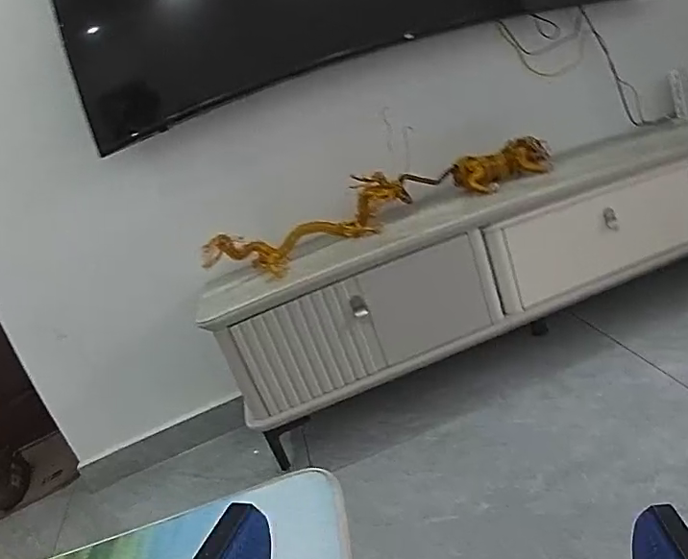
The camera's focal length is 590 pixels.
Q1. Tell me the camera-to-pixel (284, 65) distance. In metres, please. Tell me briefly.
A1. Pixel (284, 65) appears at a camera distance of 1.34 meters.

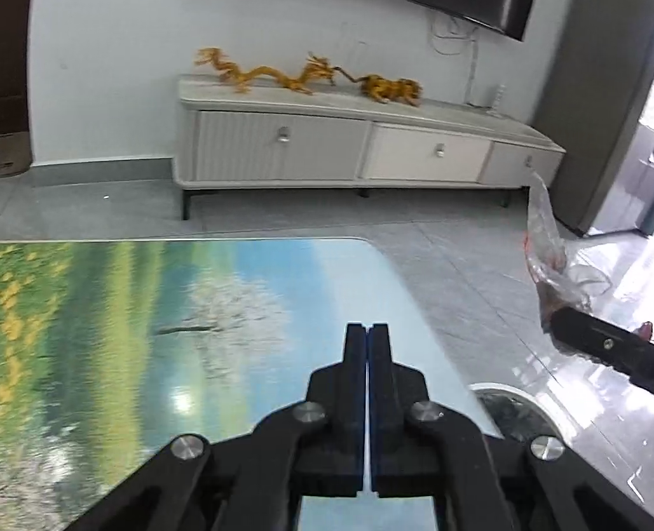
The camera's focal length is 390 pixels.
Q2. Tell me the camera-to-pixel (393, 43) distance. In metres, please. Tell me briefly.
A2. Pixel (393, 43) appears at a camera distance of 1.36 meters.

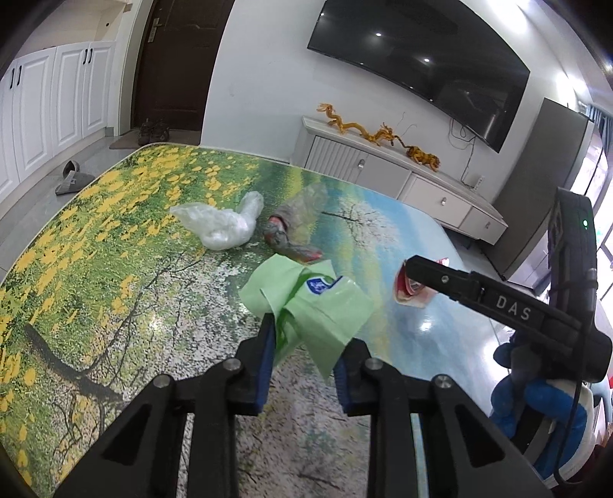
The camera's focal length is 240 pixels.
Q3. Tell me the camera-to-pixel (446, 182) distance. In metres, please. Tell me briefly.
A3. Pixel (446, 182) appears at a camera distance of 1.19 meters.

